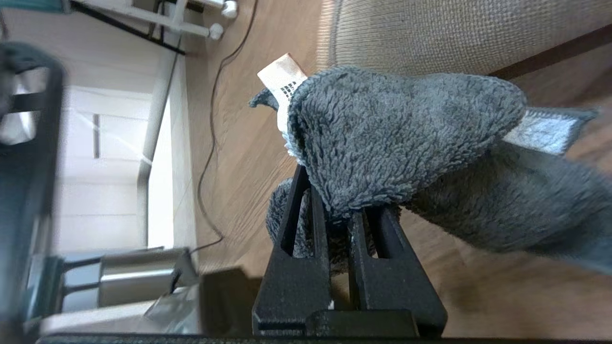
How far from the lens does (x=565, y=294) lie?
237 mm

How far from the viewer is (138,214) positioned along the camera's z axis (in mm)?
2011

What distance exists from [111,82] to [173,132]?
19.39 inches

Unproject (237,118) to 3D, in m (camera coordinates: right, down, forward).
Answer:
(-0.190, -0.147, 0.841)

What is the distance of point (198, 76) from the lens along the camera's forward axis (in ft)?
4.015

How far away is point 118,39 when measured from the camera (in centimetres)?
150.6

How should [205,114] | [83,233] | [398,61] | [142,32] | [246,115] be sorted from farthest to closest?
[83,233]
[142,32]
[205,114]
[246,115]
[398,61]

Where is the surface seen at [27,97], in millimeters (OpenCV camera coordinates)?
(-208, -55, 227)

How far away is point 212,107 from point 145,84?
89.8 centimetres

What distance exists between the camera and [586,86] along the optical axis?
0.233 metres

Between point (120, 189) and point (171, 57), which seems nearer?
point (171, 57)

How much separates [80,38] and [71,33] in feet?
0.118

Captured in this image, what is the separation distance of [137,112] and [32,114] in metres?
1.769

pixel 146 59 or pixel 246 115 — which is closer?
pixel 246 115

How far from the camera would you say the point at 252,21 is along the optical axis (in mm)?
804

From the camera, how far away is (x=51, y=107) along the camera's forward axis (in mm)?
235

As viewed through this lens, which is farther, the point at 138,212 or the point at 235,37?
the point at 138,212

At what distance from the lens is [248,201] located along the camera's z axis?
74.0cm

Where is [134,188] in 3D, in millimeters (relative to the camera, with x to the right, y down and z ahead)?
(-1172, 109, 2080)

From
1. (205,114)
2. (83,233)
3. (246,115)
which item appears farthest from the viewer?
(83,233)

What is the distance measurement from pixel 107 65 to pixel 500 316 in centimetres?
190.0

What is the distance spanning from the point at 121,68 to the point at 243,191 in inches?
51.31

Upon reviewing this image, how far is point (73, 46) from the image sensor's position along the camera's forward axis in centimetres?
148.4
